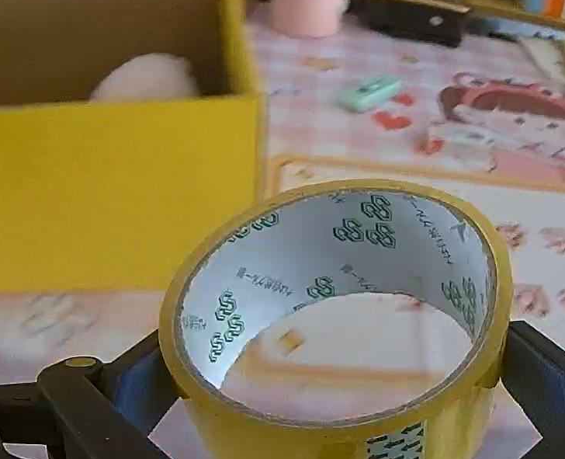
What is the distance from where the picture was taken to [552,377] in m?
0.10

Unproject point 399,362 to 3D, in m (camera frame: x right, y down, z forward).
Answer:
(0.060, 0.070, 0.292)

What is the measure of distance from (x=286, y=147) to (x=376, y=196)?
0.29m

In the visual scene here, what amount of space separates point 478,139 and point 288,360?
29.3 cm

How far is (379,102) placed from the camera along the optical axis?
51.0cm

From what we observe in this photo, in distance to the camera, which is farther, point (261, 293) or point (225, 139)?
point (225, 139)

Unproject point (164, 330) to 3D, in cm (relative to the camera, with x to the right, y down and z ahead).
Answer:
(-2.6, 2.2, 12.3)

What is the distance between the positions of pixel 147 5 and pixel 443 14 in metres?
0.38

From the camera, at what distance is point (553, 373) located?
0.325 ft

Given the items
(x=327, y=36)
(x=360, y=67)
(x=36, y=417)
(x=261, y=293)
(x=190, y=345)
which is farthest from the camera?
(x=327, y=36)

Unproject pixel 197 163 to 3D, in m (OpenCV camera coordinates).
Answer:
(-0.040, -0.030, 0.269)

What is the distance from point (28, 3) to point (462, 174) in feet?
1.19

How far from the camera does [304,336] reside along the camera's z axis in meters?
0.30

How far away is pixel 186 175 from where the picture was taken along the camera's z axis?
27.2cm

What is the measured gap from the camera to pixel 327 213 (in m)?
0.16

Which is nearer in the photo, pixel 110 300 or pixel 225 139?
pixel 225 139

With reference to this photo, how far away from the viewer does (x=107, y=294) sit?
12.28 inches

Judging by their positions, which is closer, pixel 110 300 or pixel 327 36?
pixel 110 300

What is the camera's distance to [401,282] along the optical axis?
16.8 centimetres

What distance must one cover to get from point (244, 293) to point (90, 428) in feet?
0.27

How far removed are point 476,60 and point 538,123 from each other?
14.8 cm

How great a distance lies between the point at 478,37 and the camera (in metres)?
0.70

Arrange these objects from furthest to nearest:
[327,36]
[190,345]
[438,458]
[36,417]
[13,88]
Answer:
[327,36] > [13,88] > [190,345] > [438,458] > [36,417]
